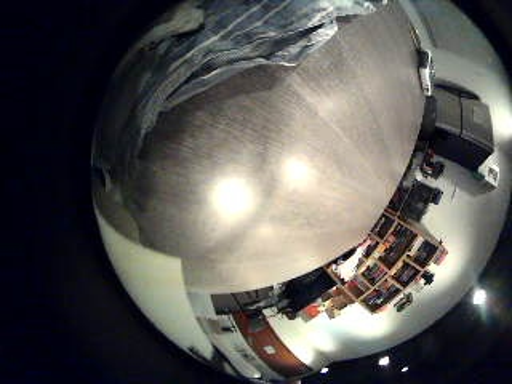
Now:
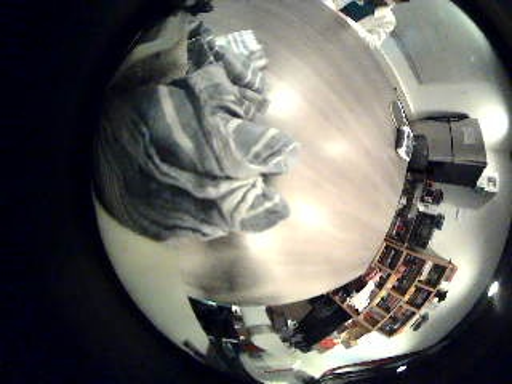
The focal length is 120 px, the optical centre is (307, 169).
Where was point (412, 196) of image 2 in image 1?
[410, 163]
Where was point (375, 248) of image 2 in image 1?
[381, 207]
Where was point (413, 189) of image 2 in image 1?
[411, 157]
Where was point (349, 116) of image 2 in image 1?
out of view
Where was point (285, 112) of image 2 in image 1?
out of view
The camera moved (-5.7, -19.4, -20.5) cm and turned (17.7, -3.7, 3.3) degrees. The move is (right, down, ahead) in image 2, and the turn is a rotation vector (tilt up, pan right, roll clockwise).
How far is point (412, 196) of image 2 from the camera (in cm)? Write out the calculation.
In image 1: (410, 163)
Lens distortion: too large to triangulate
Estimated depth ≈ 168.4 cm
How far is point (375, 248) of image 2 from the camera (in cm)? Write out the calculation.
In image 1: (381, 207)
Lens distortion: too large to triangulate
Estimated depth ≈ 51.0 cm
